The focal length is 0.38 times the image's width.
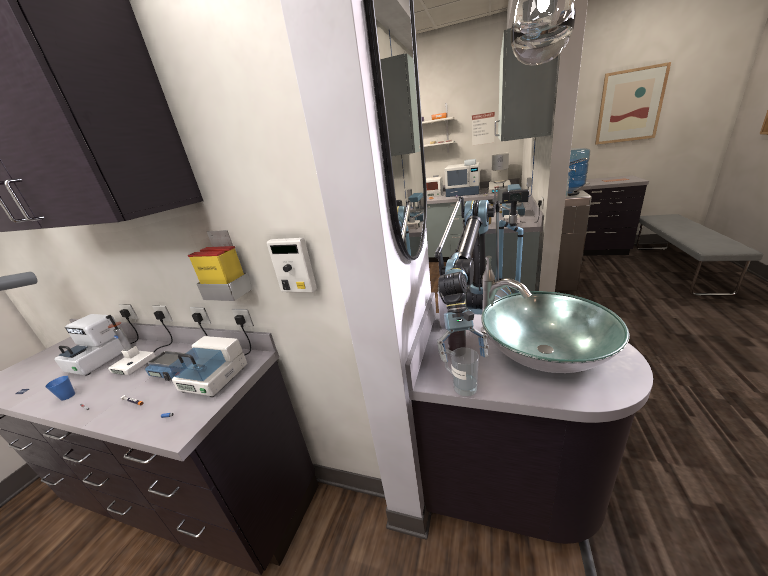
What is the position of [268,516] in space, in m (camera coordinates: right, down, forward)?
(-0.492, 0.974, 1.314)

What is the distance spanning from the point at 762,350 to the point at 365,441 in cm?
284.5

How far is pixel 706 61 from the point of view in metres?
3.206

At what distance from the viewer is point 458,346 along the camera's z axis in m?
1.205

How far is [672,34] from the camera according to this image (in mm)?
3193

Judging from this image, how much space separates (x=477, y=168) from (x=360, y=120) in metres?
3.522

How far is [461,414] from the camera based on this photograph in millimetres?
1103

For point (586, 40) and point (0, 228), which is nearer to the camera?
point (0, 228)

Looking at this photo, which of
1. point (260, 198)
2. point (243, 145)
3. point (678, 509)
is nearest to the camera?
point (243, 145)

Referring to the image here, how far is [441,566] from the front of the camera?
131.5 centimetres

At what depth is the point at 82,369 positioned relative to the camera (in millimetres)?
1341

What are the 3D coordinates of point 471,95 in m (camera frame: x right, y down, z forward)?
(1.115, -2.453, 3.930)

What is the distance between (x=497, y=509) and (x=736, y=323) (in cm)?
268.5

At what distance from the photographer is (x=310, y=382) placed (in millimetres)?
1386

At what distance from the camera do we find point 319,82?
705 millimetres

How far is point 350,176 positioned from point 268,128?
356 millimetres

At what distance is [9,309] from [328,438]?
211.8 cm

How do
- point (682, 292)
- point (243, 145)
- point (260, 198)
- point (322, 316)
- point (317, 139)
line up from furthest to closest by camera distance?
point (682, 292) > point (322, 316) > point (260, 198) > point (243, 145) > point (317, 139)

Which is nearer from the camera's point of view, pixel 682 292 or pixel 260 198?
pixel 260 198

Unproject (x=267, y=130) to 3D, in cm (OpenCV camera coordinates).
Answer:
(-35.0, -47.3, 92.7)

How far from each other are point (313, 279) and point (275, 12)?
744 mm

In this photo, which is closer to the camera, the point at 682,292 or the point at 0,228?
the point at 0,228

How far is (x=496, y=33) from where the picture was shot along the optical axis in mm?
3595
